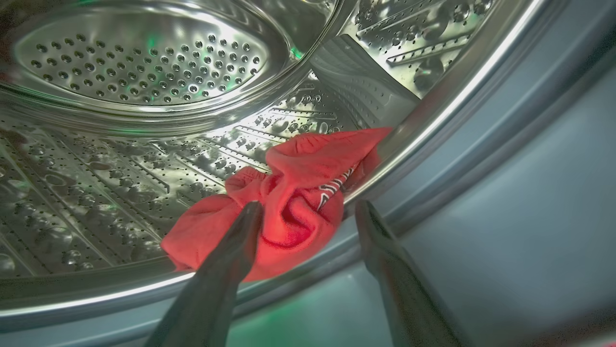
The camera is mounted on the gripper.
Prompt: Tell me the distance from the camera to the surface at (94, 329). Answer in cm.
Response: 12.9 centimetres

Prompt: What depth would a depth sensor at the camera report for the surface at (94, 329)? Answer in cm.
Response: 12.9 centimetres

Prompt: Distance between the surface at (94, 329) and the surface at (121, 330) please
Answer in cm.
Response: 1.4 centimetres

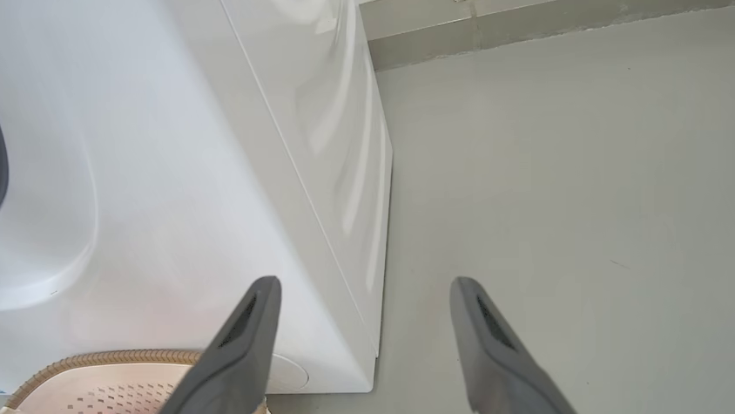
Prompt: Tell me the distance from the camera to the surface at (192, 105). Answer in cm.
Response: 20.3 centimetres

Prompt: What depth would a depth sensor at the camera report for the surface at (23, 113)? Answer in cm.
Response: 23.5 centimetres

Prompt: Distance between the surface at (69, 6) and the surface at (384, 294) please
Answer in cm.
Response: 44.0 centimetres

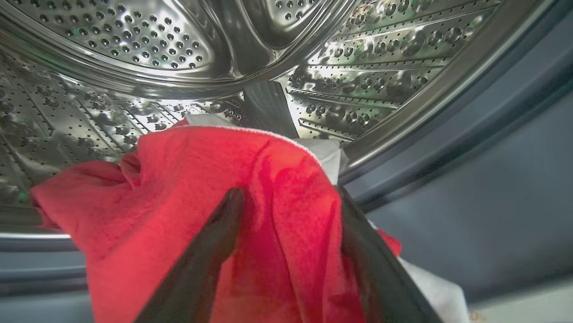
Prompt: Tell me the distance from the camera to the surface at (43, 277). Answer in cm.
Response: 12.6 centimetres

